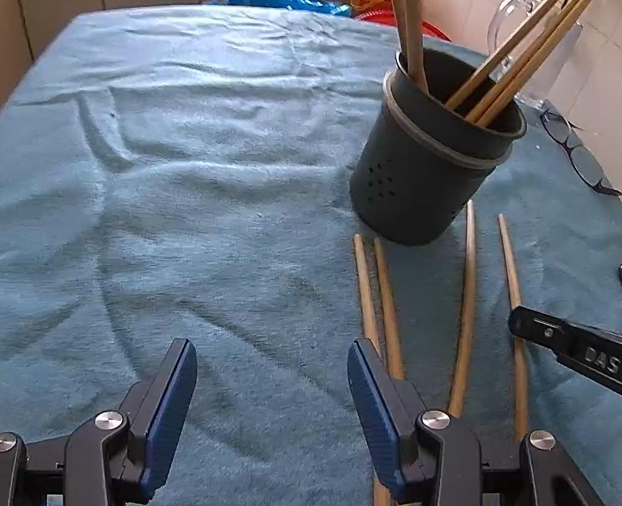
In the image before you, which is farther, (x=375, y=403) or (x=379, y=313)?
(x=379, y=313)

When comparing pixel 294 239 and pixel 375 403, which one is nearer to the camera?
pixel 375 403

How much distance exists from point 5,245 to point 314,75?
30.0 cm

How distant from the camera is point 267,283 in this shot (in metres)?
0.198

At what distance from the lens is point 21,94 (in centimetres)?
24.7

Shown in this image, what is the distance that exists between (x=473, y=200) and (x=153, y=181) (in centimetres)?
23.8

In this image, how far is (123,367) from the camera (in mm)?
155

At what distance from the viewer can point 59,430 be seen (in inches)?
5.06

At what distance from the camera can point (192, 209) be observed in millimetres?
214

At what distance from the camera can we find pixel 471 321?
20.6cm

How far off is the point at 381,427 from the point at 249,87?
0.963 ft

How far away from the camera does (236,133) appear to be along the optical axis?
0.261 meters

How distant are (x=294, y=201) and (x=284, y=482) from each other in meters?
0.162

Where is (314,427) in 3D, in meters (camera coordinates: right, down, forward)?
(0.003, 0.081, 0.161)

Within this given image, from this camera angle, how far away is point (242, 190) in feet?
0.757

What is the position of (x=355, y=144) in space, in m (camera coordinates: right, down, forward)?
(0.035, -0.084, 0.281)

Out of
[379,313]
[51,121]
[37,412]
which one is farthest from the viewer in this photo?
[51,121]

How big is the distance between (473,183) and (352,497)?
0.558ft

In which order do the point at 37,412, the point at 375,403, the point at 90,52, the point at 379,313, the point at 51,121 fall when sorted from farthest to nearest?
the point at 90,52
the point at 51,121
the point at 379,313
the point at 37,412
the point at 375,403

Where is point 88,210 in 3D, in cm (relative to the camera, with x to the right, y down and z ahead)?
(-13.5, -2.6, 19.8)

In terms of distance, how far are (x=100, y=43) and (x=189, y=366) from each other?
38.7 centimetres

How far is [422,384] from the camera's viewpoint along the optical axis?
0.602 ft
